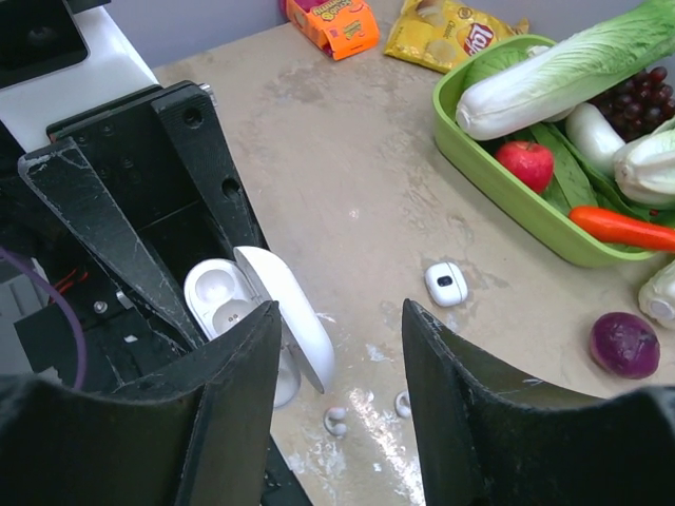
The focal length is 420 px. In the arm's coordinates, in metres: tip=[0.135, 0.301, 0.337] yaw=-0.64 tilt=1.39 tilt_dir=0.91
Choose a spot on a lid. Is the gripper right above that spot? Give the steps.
Lid: pixel (270, 276)
Going straight down, the gripper lands at: (315, 429)
Error right in the image ~ -0.026 m
Error up in the image ~ 0.012 m
Image right, in the arm's axes = (cos(yaw), sin(yaw)) = (cos(-0.64), sin(-0.64)) = (0.802, -0.597)
Image up, in the arm's axes = (-sin(yaw), cos(yaw)) = (0.597, 0.802)
Move = error right * image right + error up * image up = -0.026 * (0.802, -0.597) + 0.012 * (0.597, 0.802) = (-0.014, 0.025) m
New position = tip + move = (0.135, 0.301) + (-0.014, 0.025) = (0.121, 0.326) m
Length of the move = sqrt((-0.014)**2 + 0.025**2) = 0.029 m
Lined up (within 0.02 m)? 0.029 >= 0.02, so no
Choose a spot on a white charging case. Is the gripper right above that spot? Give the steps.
White charging case: pixel (224, 289)
Going straight down, the gripper lands at: (315, 429)
Error right in the image ~ -0.045 m
Error up in the image ~ 0.012 m
Image right, in the arm's axes = (cos(yaw), sin(yaw)) = (cos(-0.64), sin(-0.64)) = (0.802, -0.597)
Image up, in the arm's axes = (-sin(yaw), cos(yaw)) = (0.597, 0.802)
Move = error right * image right + error up * image up = -0.045 * (0.802, -0.597) + 0.012 * (0.597, 0.802) = (-0.029, 0.036) m
New position = tip + move = (0.135, 0.301) + (-0.029, 0.036) = (0.106, 0.337) m
Length of the move = sqrt((-0.029)**2 + 0.036**2) = 0.046 m
Lined up (within 0.02 m)? 0.046 >= 0.02, so no
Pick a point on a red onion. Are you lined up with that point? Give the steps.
Red onion: pixel (624, 342)
Going straight down, the gripper lands at: (315, 429)
Error right in the image ~ 0.337 m
Error up in the image ~ 0.085 m
Image right, in the arm's axes = (cos(yaw), sin(yaw)) = (cos(-0.64), sin(-0.64)) = (0.802, -0.597)
Image up, in the arm's axes = (-sin(yaw), cos(yaw)) = (0.597, 0.802)
Move = error right * image right + error up * image up = 0.337 * (0.802, -0.597) + 0.085 * (0.597, 0.802) = (0.321, -0.133) m
New position = tip + move = (0.135, 0.301) + (0.321, -0.133) = (0.456, 0.168) m
Length of the move = sqrt(0.321**2 + (-0.133)**2) = 0.347 m
Lined up (within 0.02 m)? 0.347 >= 0.02, so no
